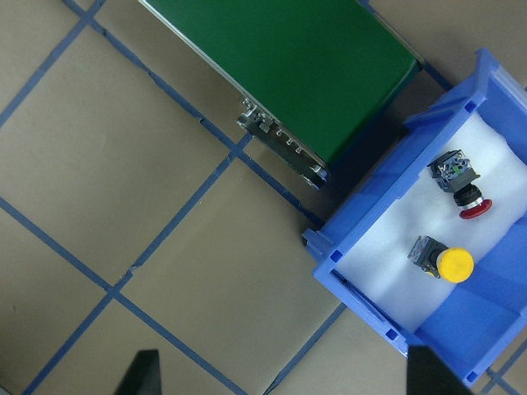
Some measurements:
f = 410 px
[request] How far in the gripper's pointing direction does the yellow button located at (455, 262) lie beyond the fingertips? Roughly is fine.
[reply] 27 centimetres
[request] Say whether the arm needs to shift left or right to align with the yellow button located at (455, 262).
[reply] Right
